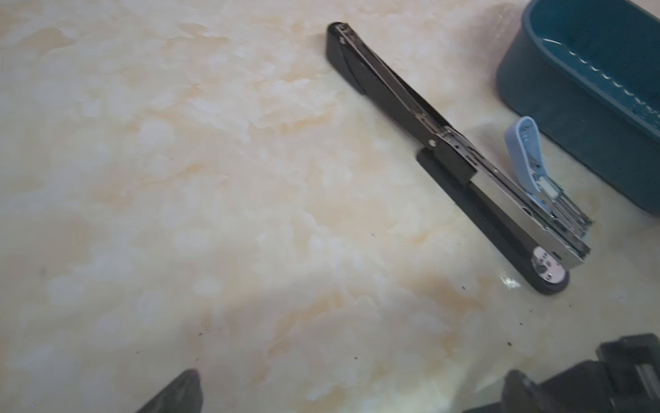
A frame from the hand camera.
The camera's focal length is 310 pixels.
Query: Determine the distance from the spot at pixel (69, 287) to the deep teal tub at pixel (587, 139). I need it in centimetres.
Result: 41.3
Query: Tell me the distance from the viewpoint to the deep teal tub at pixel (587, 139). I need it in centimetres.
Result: 26.7
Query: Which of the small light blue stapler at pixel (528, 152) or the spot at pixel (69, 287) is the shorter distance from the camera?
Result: spot at pixel (69, 287)
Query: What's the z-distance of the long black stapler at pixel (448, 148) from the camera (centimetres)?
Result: 24.3
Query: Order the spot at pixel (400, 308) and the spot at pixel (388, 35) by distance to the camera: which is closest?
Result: spot at pixel (400, 308)
